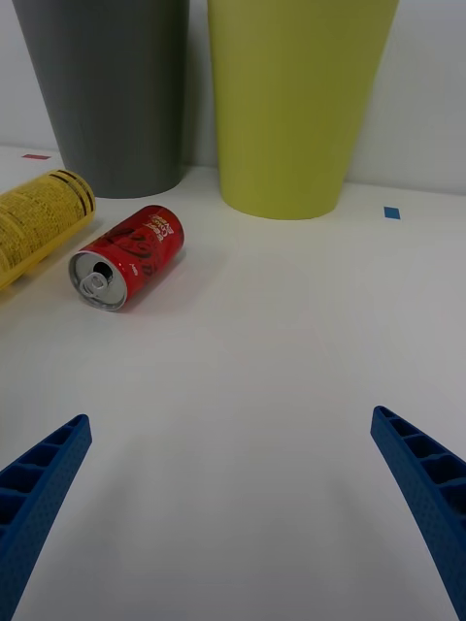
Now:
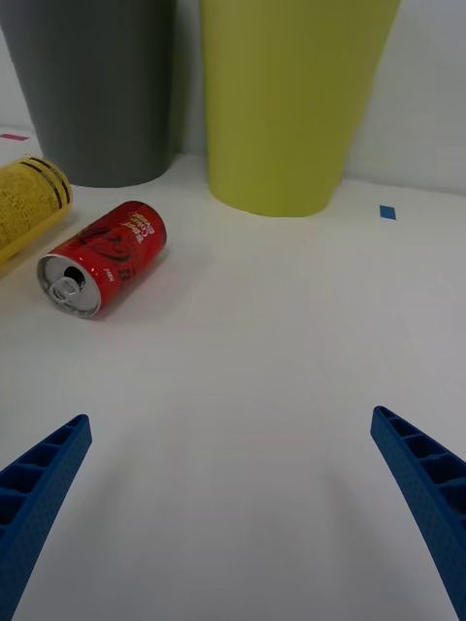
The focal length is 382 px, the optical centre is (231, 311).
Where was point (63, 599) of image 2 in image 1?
[106, 541]
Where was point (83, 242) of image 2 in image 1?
[111, 240]
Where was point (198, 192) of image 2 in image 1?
[211, 199]
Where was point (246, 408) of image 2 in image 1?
[262, 386]
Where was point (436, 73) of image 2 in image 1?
[433, 81]
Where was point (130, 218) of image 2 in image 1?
[151, 220]
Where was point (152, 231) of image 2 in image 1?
[171, 231]
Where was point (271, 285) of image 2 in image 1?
[282, 280]
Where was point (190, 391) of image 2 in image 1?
[211, 372]
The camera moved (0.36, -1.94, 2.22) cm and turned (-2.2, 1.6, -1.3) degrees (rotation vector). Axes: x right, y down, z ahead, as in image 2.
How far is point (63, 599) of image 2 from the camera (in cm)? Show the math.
In image 1: (106, 541)
Lens distortion: small
With the camera's turn undone = (106, 541) rotated by (2.2, -1.6, 1.3) degrees = (92, 521)
Disparity in y = 521 − 599 = -78 px
Pixels from centre = 521 − 311 = 210 px
Depth = (focal length × move down − pixels from centre × move ahead) / disparity = (382 × (-1.94) − 210 × 2.22) / (-78) = (-741.08 − 466.2) / (-78) = -1207.28 / (-78) = 15.5 cm
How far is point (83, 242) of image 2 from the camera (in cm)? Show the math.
In image 1: (111, 240)
Lens distortion: small
With the camera's turn undone = (111, 240) rotated by (2.2, -1.6, 1.3) degrees = (100, 221)
Disparity in y = 221 − 242 = -21 px
Pixels from centre = 221 − 311 = -90 px
Depth = (focal length × move down − pixels from centre × move ahead) / disparity = (382 × (-1.94) − (-90) × 2.22) / (-21) = (-741.08 − (-199.8)) / (-21) = -541.28 / (-21) = 25.8 cm
